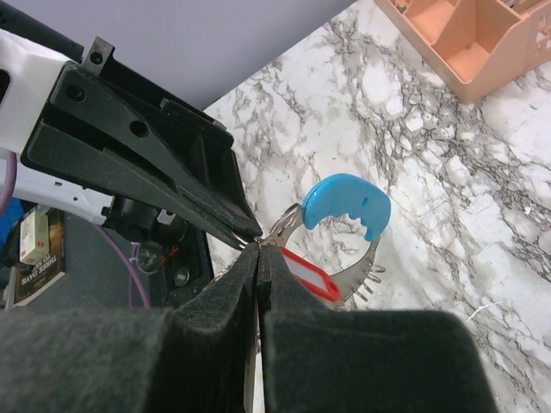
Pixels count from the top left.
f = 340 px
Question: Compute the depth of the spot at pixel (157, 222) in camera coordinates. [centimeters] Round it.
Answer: 53

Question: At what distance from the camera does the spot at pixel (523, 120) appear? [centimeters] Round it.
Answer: 39

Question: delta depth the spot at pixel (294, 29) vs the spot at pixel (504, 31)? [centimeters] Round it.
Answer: 27

